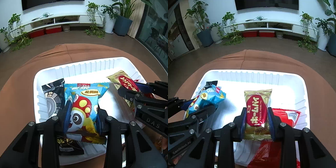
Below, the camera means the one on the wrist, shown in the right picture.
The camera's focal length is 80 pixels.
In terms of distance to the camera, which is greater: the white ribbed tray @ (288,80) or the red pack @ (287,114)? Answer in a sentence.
Comparing the white ribbed tray @ (288,80) with the red pack @ (287,114), the object at greater depth is the white ribbed tray.
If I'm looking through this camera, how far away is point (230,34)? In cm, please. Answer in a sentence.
From the viewpoint of this photo, point (230,34) is 147.5 cm away.
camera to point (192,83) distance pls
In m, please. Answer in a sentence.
From where the picture was taken, point (192,83) is about 0.245 m away.
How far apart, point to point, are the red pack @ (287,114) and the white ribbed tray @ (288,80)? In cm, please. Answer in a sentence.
A straight line from the red pack @ (287,114) to the white ribbed tray @ (288,80) would be 8.2 cm long.
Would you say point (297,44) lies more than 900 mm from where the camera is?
Yes
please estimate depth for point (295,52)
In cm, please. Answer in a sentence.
Point (295,52) sits 105.0 cm from the camera.
